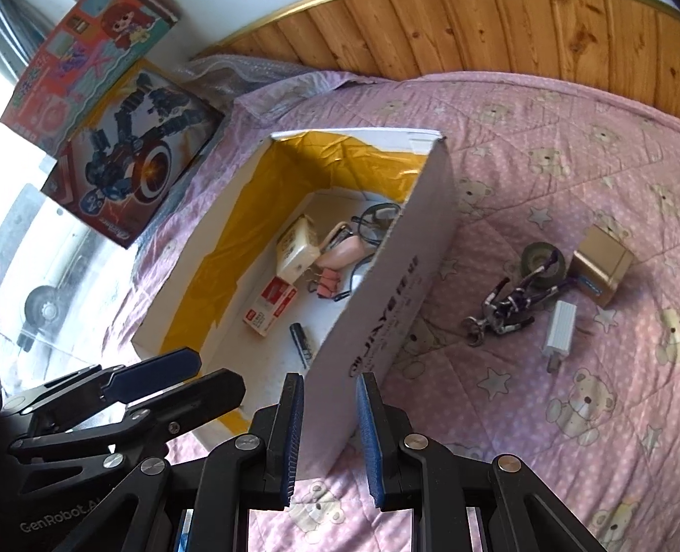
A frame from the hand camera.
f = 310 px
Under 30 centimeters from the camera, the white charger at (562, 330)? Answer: yes
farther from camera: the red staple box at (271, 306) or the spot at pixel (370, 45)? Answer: The spot at pixel (370, 45) is farther.
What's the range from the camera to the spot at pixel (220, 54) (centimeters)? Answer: 59.7 centimeters.
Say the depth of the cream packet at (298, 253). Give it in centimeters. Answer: Depth: 33.4 centimeters.
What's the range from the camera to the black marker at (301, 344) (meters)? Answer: I'd estimate 0.319 meters.
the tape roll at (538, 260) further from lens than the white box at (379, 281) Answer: yes
